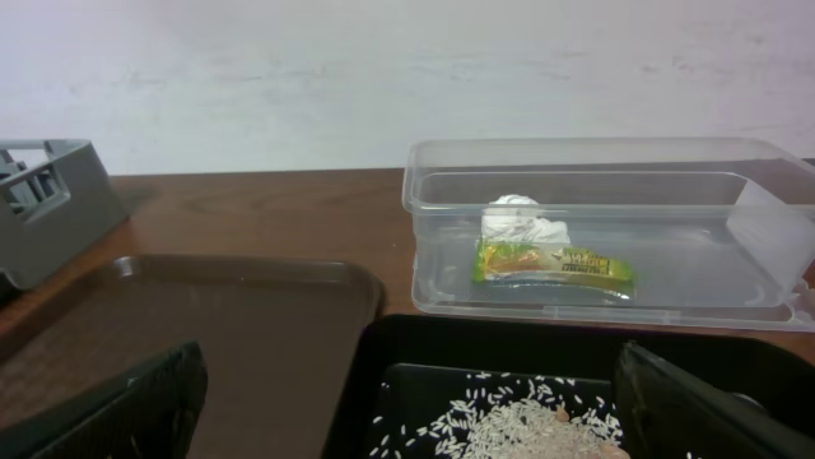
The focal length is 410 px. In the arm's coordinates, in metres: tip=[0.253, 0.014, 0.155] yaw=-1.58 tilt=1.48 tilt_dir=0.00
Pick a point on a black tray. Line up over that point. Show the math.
Black tray: at (420, 351)
Spot straight below the gripper: below the picture
Gap right in the picture ≈ -0.002 m
Gap up in the picture ≈ 0.150 m
Picture right, in the arm's axes = (cos(yaw), sin(yaw)) = (cos(-1.58), sin(-1.58)) = (-0.009, -1.000)
Picture up, in the arm's axes = (-sin(yaw), cos(yaw)) = (1.000, -0.009)
Move = gap right * picture right + gap up * picture up = -0.002 * (-0.009, -1.000) + 0.150 * (1.000, -0.009) = (0.150, 0.001) m
Goal = tip + move = (0.253, 0.014) + (0.150, 0.001) = (0.403, 0.015) m
Length of the move = sqrt(0.150^2 + 0.001^2) = 0.150 m
Lined up already (within 0.02 m)? 0.150 >= 0.02, so no
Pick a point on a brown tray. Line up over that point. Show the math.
Brown tray: at (275, 316)
Spot straight below the gripper: below the picture
Gap right in the picture ≈ -0.126 m
Gap up in the picture ≈ 0.205 m
Picture right, in the arm's axes = (cos(yaw), sin(yaw)) = (cos(-1.58), sin(-1.58)) = (-0.009, -1.000)
Picture up, in the arm's axes = (-sin(yaw), cos(yaw)) = (1.000, -0.009)
Move = gap right * picture right + gap up * picture up = -0.126 * (-0.009, -1.000) + 0.205 * (1.000, -0.009) = (0.206, 0.124) m
Goal = tip + move = (0.253, 0.014) + (0.206, 0.124) = (0.459, 0.138) m
Length of the move = sqrt(0.206^2 + 0.124^2) = 0.240 m
Lined up already (within 0.02 m)? 0.240 >= 0.02, so no
